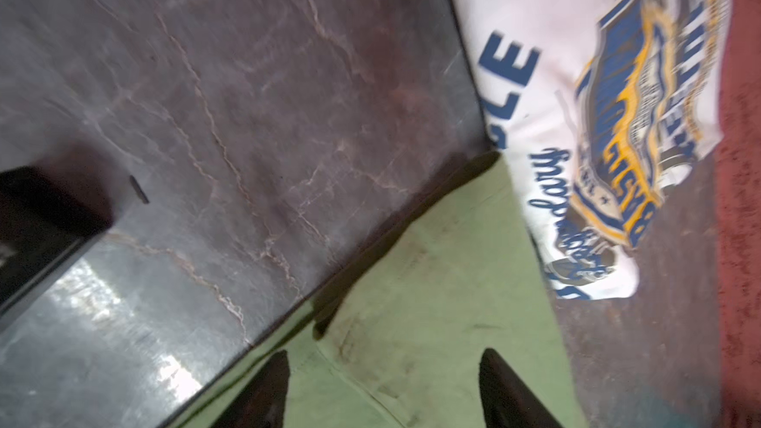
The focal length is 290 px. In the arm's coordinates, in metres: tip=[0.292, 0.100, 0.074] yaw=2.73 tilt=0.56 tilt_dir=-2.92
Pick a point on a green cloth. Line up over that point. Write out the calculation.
Green cloth: at (383, 395)
Where the gripper would land: (324, 289)
Offset right in the image ≈ 0.035 m
Offset up in the image ≈ -0.072 m
Image right, in the arm's axes = (cos(yaw), sin(yaw)) = (cos(2.73), sin(2.73)) = (-0.916, 0.400)
Image up, in the arm's axes = (-sin(yaw), cos(yaw)) = (-0.400, -0.916)
Move = offset right × image right + offset up × image up = 0.035 × (-0.916, 0.400) + (-0.072) × (-0.400, -0.916) = (-0.003, 0.080) m
Target = tip + move = (0.292, 0.100) + (-0.003, 0.080) = (0.289, 0.180) m
Length of the move = √((-0.003)² + 0.080²) = 0.080 m
Lined up before the move (within 0.02 m)? 0.080 ≥ 0.02, so no
